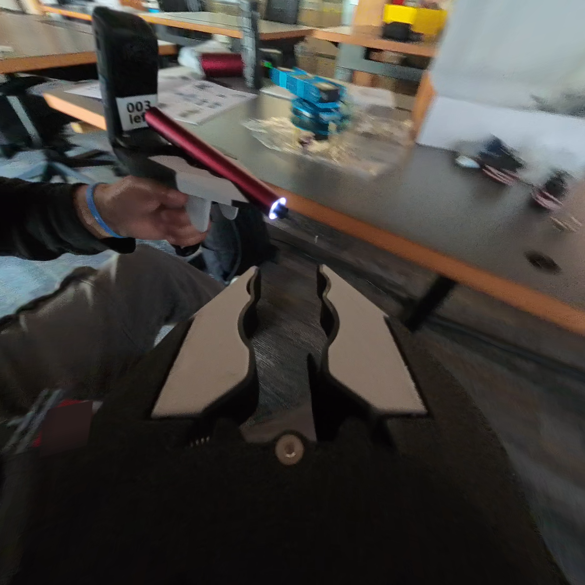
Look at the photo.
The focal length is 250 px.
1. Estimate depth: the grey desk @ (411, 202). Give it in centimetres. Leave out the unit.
39.6
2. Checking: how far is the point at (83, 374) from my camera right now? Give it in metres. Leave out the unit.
0.352
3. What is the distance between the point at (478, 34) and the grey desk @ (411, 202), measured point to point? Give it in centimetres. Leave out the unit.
53.9
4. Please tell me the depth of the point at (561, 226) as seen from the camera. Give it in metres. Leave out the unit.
0.371
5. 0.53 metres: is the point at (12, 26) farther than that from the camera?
Yes.
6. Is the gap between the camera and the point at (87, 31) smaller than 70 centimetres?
No.
